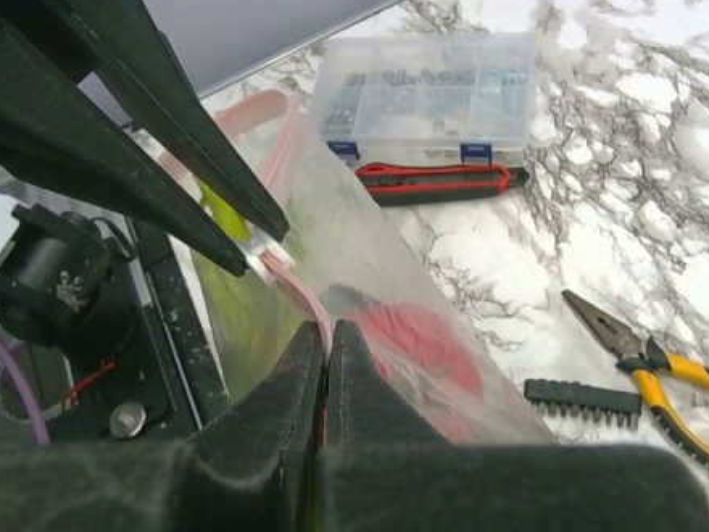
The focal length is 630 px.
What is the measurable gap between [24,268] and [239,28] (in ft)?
1.330

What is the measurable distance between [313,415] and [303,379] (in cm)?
1.3

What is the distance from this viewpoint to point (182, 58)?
0.712 m

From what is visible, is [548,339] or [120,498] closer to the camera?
[120,498]

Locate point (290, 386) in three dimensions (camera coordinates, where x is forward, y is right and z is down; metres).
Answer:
(0.102, -0.010, 0.019)

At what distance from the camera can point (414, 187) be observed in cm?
54.9

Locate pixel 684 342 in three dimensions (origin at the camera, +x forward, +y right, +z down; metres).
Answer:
(0.448, 0.235, 0.055)

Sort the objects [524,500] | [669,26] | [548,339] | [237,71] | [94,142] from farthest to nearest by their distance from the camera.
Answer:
1. [237,71]
2. [669,26]
3. [548,339]
4. [94,142]
5. [524,500]

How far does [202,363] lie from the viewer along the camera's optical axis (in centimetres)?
52.6

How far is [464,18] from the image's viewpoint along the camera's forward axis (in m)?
0.673

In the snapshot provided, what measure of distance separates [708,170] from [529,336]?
0.697 feet

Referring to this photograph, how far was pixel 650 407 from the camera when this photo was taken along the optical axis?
42.0 cm

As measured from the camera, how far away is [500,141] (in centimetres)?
52.5

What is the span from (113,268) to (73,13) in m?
0.471

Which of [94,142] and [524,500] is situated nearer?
[524,500]

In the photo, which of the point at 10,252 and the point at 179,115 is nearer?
the point at 179,115

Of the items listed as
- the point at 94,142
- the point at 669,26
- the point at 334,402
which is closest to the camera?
the point at 334,402

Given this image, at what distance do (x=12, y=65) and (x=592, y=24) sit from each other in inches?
24.62

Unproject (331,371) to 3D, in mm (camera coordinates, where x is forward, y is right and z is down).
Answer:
(111, -4, 18)

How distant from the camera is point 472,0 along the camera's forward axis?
0.685m

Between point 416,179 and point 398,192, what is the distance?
0.021m

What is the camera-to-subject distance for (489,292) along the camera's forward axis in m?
0.500

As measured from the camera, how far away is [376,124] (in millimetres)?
568
